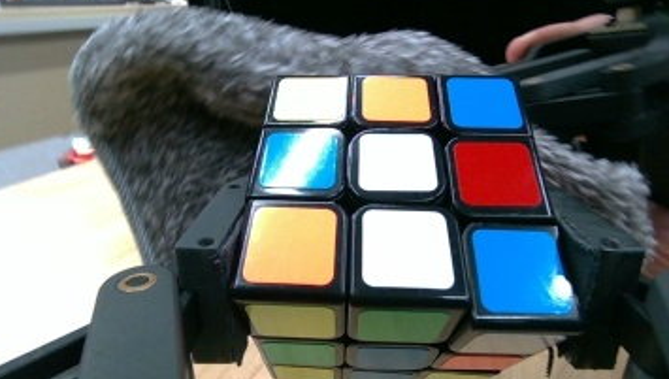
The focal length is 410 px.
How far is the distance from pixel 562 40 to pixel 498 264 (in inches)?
5.69

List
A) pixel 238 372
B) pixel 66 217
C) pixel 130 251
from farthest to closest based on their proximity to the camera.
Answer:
pixel 66 217 → pixel 130 251 → pixel 238 372

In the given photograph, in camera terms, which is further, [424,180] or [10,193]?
[10,193]

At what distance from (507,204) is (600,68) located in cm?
6.5

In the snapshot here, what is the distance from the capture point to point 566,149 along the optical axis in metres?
0.113

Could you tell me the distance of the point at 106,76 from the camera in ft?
0.383

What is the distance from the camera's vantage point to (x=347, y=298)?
0.066 m

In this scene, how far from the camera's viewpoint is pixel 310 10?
130.6 centimetres

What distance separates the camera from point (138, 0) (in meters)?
1.820

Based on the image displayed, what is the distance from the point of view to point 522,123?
0.278ft

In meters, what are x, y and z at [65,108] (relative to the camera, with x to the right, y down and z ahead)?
(-0.941, -0.283, 1.450)

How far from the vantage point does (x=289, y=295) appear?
67 mm

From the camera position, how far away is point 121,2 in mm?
1772

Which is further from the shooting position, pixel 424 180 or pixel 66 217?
pixel 66 217

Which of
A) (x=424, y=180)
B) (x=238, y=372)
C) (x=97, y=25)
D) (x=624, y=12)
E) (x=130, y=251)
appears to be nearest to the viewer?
(x=424, y=180)

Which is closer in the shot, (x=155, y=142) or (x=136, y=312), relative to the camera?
(x=136, y=312)

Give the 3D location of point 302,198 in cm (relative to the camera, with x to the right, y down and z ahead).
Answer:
(-0.6, 0.2, 7.5)

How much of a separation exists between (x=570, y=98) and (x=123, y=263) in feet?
0.956

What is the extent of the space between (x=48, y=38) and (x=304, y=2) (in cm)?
84.3

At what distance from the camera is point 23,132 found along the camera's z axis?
1.365m

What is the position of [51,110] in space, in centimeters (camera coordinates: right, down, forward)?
(-96.5, -27.0, 141.8)

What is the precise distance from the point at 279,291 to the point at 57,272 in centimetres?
28.3

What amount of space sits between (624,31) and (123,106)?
0.561 feet
